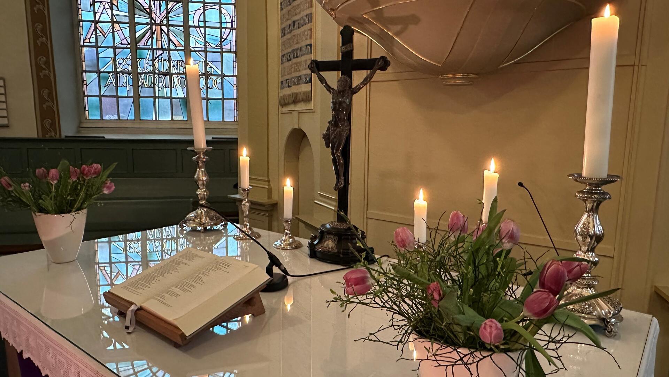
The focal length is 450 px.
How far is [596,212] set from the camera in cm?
104

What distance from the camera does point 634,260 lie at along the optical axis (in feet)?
5.89

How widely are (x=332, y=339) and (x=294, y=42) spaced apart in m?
2.93

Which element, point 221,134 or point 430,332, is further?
point 221,134

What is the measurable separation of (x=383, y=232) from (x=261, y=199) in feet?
5.61

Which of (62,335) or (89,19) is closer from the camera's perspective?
(62,335)

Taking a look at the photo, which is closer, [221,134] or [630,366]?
[630,366]

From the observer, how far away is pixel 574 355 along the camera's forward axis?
0.92 m

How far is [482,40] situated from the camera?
1.61 metres

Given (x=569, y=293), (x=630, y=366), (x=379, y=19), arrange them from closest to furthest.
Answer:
1. (x=630, y=366)
2. (x=569, y=293)
3. (x=379, y=19)

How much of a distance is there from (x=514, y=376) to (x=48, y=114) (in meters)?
6.33

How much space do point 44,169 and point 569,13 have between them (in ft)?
6.38

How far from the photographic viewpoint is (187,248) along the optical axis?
1.42 meters

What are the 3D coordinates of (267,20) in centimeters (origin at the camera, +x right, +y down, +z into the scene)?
(-58, -144, 385)

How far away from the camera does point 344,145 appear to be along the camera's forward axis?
5.18 ft

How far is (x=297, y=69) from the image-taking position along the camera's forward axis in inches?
138

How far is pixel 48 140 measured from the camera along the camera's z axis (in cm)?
540

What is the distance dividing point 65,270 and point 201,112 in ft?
2.70

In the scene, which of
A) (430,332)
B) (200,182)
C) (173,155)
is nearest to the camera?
(430,332)

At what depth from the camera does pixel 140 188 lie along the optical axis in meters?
5.64

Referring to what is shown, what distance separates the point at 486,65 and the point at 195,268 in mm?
1362

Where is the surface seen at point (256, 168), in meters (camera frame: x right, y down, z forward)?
(-0.72, -0.18, 4.08)

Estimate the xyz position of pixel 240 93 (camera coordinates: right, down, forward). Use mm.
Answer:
(-860, -870, 4102)
